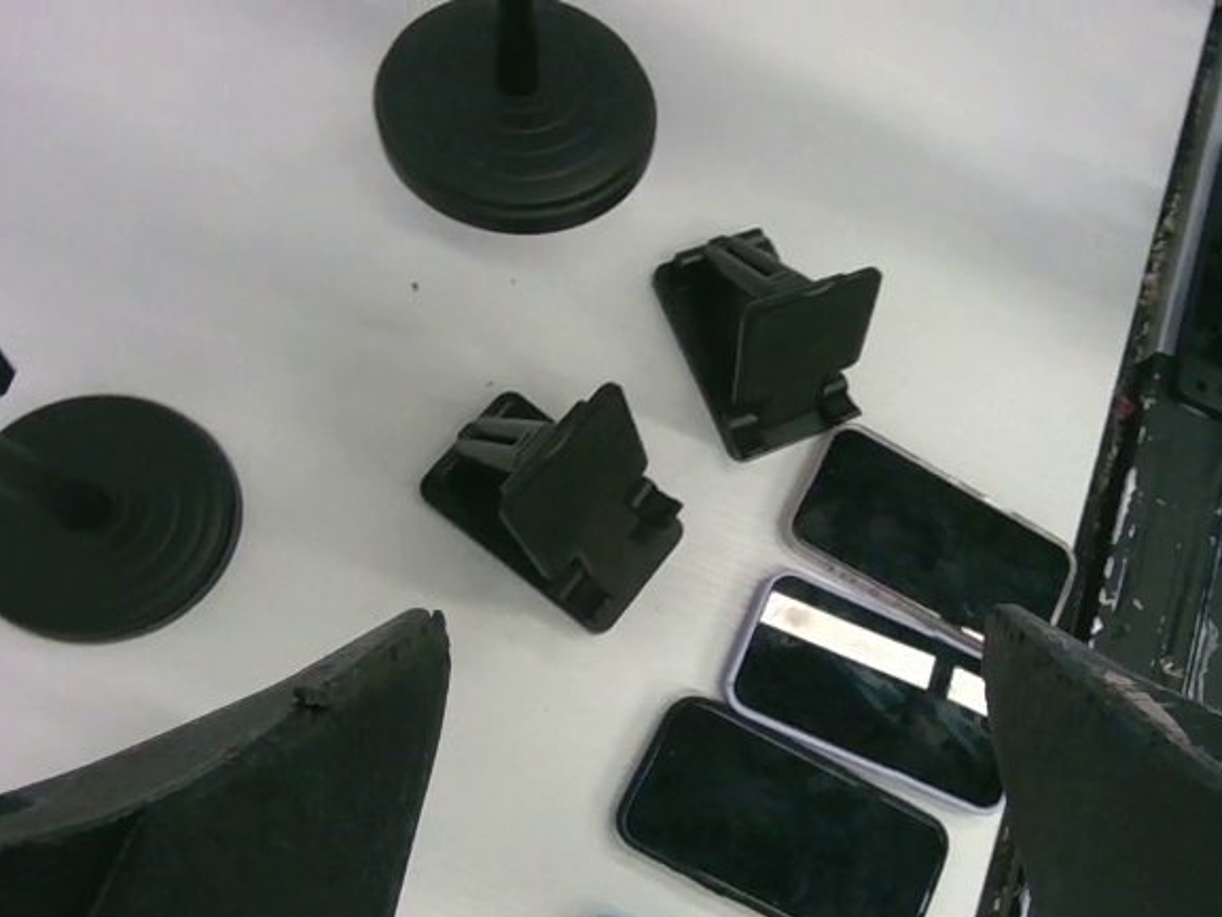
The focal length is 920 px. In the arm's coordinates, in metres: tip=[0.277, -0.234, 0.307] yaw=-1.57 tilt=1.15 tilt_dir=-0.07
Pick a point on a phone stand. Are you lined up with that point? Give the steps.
Phone stand: at (538, 481)
Spot straight below the gripper: (628, 711)
Error right in the image ≈ -0.039 m
Error up in the image ≈ 0.078 m
Image right, in the arm's axes = (cos(yaw), sin(yaw)) = (cos(-1.57), sin(-1.57)) = (0.001, -1.000)
Image up, in the arm's axes = (-sin(yaw), cos(yaw)) = (1.000, 0.001)
Move = error right × image right + error up × image up = -0.039 × (0.001, -1.000) + 0.078 × (1.000, 0.001) = (0.078, 0.039) m
New position = tip + move = (0.277, -0.234) + (0.078, 0.039) = (0.355, -0.195) m
Distance to move = √(0.078² + 0.039²) = 0.087 m
Lined up (within 0.02 m)? 0.087 ≥ 0.02, so no
